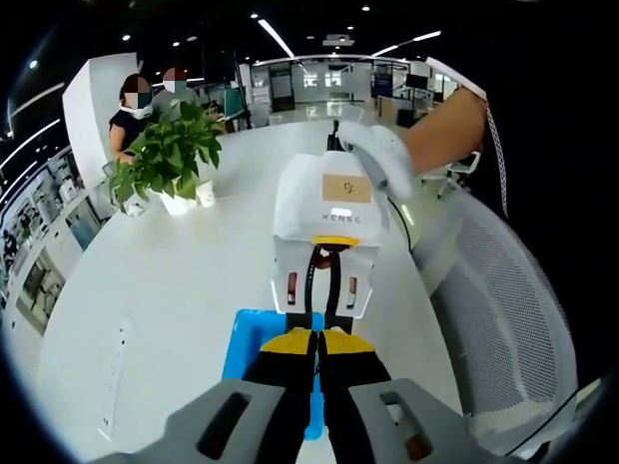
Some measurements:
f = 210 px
the blue container at pixel [247, 344] camera distance = 26.4 centimeters
farther item, point [360, 232] vs point [296, 308] = point [296, 308]
depth order point [348, 266] vs point [473, 328] - farther = point [473, 328]
depth reading for point [303, 278] = 16.4 centimeters
depth reading for point [218, 212] = 56.7 centimeters
